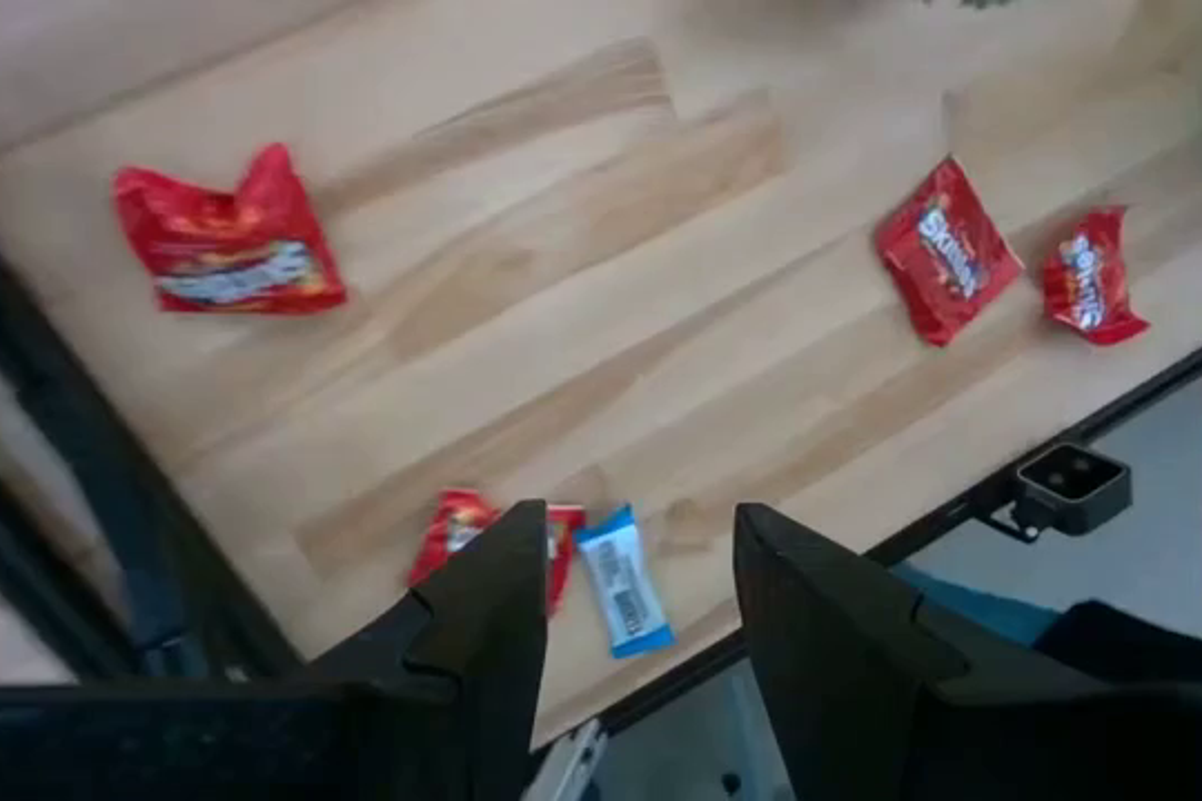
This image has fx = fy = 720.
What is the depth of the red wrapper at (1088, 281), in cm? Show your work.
Real size ≈ 7.1 cm
Opposite edges: (1077, 227), (1102, 344)
Apparent size = √((1102 - 1077)² + (344 - 227)²) = 120 px
Depth = focal length × real size / apparent size = 720 × 7.1 / 120 = 42.6 cm
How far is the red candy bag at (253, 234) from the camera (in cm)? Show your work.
Real size ≈ 6.8 cm
Opposite edges: (136, 253), (318, 224)
Apparent size = √((318 - 136)² + (253 - 224)²) = 184 px
Depth = focal length × real size / apparent size = 720 × 6.8 / 184 = 26.6 cm
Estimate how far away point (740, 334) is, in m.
0.376
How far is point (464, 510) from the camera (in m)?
0.346
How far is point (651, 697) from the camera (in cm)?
42.2
